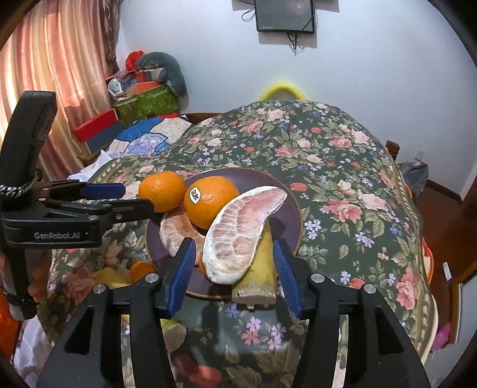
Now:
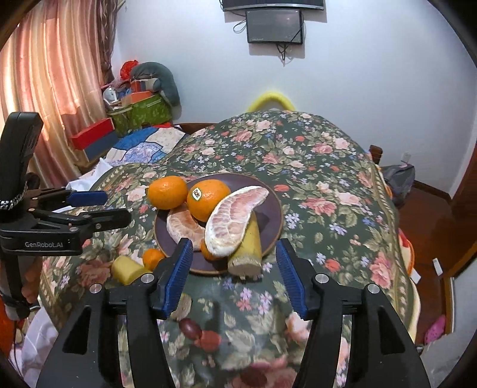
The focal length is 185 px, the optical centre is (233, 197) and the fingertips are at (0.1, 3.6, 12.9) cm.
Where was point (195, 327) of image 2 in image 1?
[190, 360]
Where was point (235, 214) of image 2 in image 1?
[244, 225]
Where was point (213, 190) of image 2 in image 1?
[216, 191]
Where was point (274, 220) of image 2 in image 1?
[291, 228]
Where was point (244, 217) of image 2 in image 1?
[256, 229]
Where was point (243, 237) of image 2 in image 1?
[253, 259]
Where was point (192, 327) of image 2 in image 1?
[186, 360]
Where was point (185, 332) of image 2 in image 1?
[177, 366]
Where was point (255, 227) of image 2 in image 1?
[269, 240]
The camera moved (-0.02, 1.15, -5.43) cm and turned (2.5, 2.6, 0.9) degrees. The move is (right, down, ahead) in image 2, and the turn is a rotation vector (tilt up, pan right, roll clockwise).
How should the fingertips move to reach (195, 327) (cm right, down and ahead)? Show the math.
In image 1: (190, 360)
Lens distortion: too large to triangulate
Depth ≈ 15.0 cm
Right of the camera ≈ -3.8 cm
Down from the camera ≈ 13.0 cm
Offset = (right, down, depth) - fingertips = (-3.8, 13.0, 15.0) - (0.1, 3.6, 12.9) = (-3.9, 9.4, 2.1) cm
Between the fingers? no
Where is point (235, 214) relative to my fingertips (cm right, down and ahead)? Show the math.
In image 1: (244, 225)
Lens distortion: small
Corrected for the turn = (244, 225) rotated by (-2.5, -2.6, -0.9) degrees = (236, 233)
Disparity in y = 233 - 214 = 19 px
Pixels from centre = 233 - 197 = 36 px
Depth = (focal length × move down - pixels from centre × move ahead) / disparity = (185 × 1.15 - 36 × (-5.43)) / 19 = (212.75 - (-195.48)) / 19 = 408.23 / 19 = 21.5 cm
Right of the camera = (x - centre x) × depth / focal length = (235 - 233) × 21.5 / 185 = 0.2 cm
Down from the camera = (y - centre y) × depth / focal length = (214 - 197) × 21.5 / 185 = 2.0 cm
Offset = (right, down, depth) - fingertips = (0.2, 2.0, 21.5) - (0.1, 3.6, 12.9) = (0.1, -1.6, 8.6) cm
Between the fingers? no
